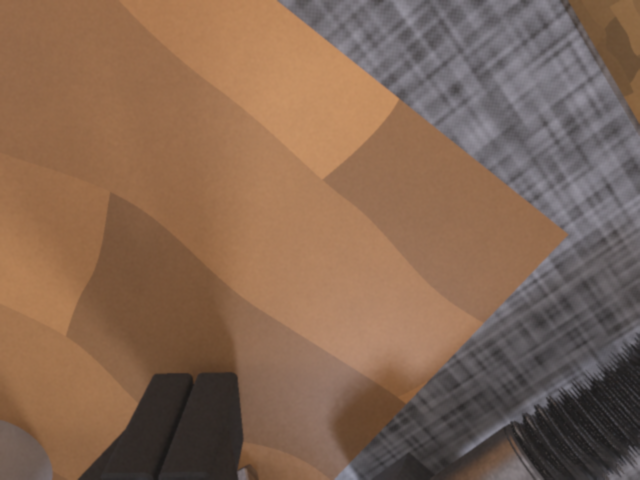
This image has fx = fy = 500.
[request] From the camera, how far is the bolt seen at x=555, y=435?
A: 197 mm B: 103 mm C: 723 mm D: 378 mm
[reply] B
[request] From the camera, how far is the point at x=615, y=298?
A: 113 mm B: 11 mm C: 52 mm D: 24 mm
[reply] A
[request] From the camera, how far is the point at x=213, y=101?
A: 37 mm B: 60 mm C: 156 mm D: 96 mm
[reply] D
